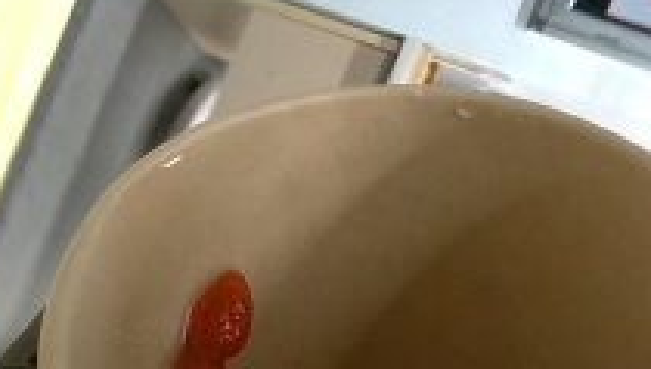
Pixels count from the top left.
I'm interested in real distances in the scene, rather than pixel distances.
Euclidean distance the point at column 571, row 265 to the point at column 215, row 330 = 0.058m
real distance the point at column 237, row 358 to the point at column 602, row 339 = 0.063m
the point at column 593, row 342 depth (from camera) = 0.104m
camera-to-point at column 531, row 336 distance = 0.121m
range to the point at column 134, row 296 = 0.088m
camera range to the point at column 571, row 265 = 0.107m
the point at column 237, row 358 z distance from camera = 0.123m
